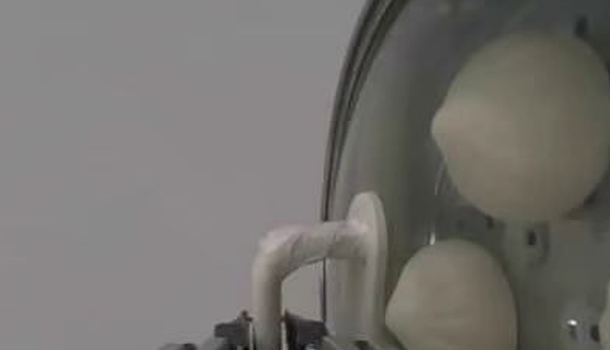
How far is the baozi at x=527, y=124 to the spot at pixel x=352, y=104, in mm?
89 mm
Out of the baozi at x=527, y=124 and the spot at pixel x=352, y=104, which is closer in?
the baozi at x=527, y=124
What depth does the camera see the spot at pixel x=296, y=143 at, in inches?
20.3 in
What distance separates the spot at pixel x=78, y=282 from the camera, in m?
0.439 m
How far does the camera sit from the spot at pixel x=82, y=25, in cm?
48.2 cm
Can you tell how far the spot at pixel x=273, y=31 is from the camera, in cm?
52.8 cm
